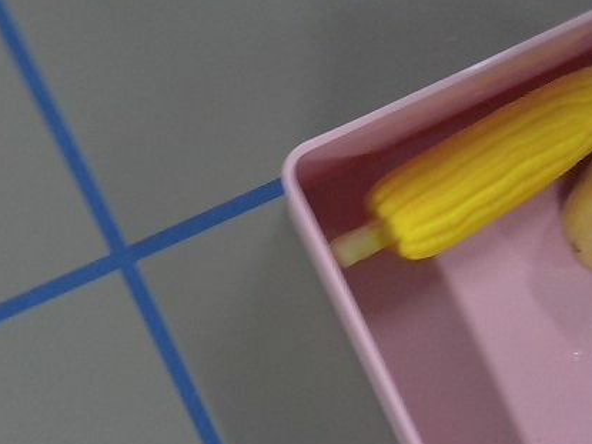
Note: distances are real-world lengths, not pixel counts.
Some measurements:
The distance from pixel x=518, y=300 to pixel x=364, y=410 is 10.9 cm.
The distance from the camera to pixel x=344, y=120 comes out to 39.3 cm.
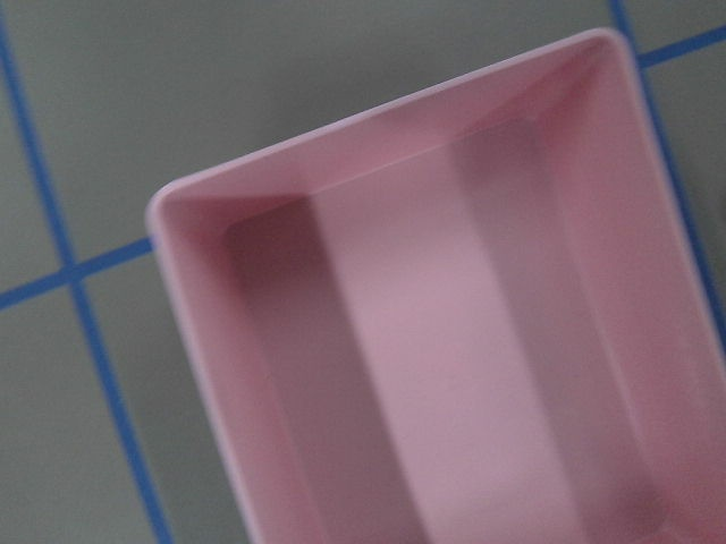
The distance from pixel x=179, y=423 to pixel x=300, y=196 is 17.1 cm.
The distance from the camera to pixel x=91, y=212 comes out to 35.2 cm.
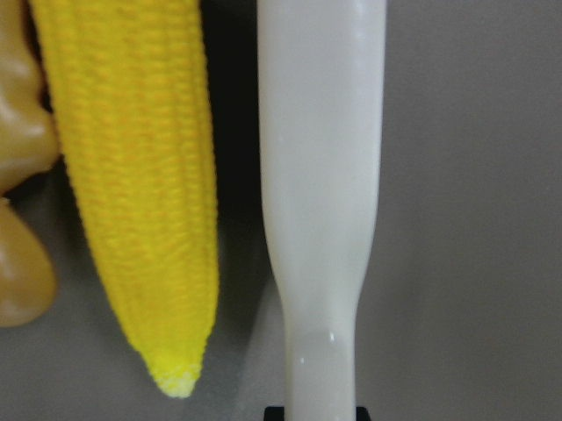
The distance from pixel x=439, y=83 to pixel x=118, y=125 is 14.1 cm.
The distance from the camera to pixel x=118, y=125 comes out to 12.1 cm.
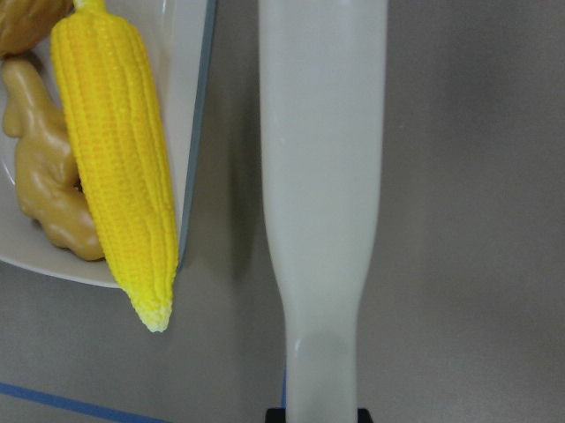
The distance from pixel x=264, y=17 to pixel x=347, y=26 is 2.2 cm.
The distance from the camera to pixel x=69, y=233 comes out to 25.3 cm.
